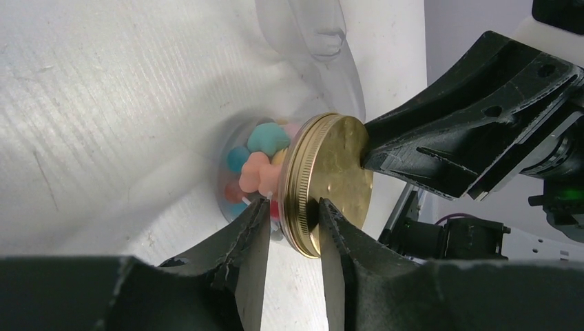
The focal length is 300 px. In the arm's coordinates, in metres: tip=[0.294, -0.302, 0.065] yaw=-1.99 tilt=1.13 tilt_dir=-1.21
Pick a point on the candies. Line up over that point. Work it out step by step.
Candies: at (265, 140)
Going straight down, the gripper lands at: (227, 190)
Error right in the image ≈ 0.017 m
Error up in the image ≈ 0.028 m
Image right, in the arm's axes = (cos(yaw), sin(yaw)) = (cos(-1.99), sin(-1.99)) = (-0.407, -0.913)
Image up, in the arm's axes = (-sin(yaw), cos(yaw)) = (0.913, -0.407)
Move = error right * image right + error up * image up = 0.017 * (-0.407, -0.913) + 0.028 * (0.913, -0.407) = (0.019, -0.027) m
New position = tip + move = (0.294, -0.302) + (0.019, -0.027) = (0.313, -0.329) m
Length of the move = sqrt(0.019^2 + (-0.027)^2) = 0.033 m
Lined up before the move (within 0.02 m)? 0.033 >= 0.02, so no
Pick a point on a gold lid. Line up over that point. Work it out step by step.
Gold lid: at (340, 166)
Going straight down, the gripper lands at: (227, 190)
Error right in the image ≈ 0.023 m
Error up in the image ≈ 0.017 m
Image right, in the arm's axes = (cos(yaw), sin(yaw)) = (cos(-1.99), sin(-1.99)) = (-0.407, -0.913)
Image up, in the arm's axes = (-sin(yaw), cos(yaw)) = (0.913, -0.407)
Move = error right * image right + error up * image up = 0.023 * (-0.407, -0.913) + 0.017 * (0.913, -0.407) = (0.006, -0.028) m
New position = tip + move = (0.294, -0.302) + (0.006, -0.028) = (0.300, -0.330) m
Length of the move = sqrt(0.006^2 + (-0.028)^2) = 0.029 m
Lined up before the move (within 0.02 m)? 0.029 >= 0.02, so no
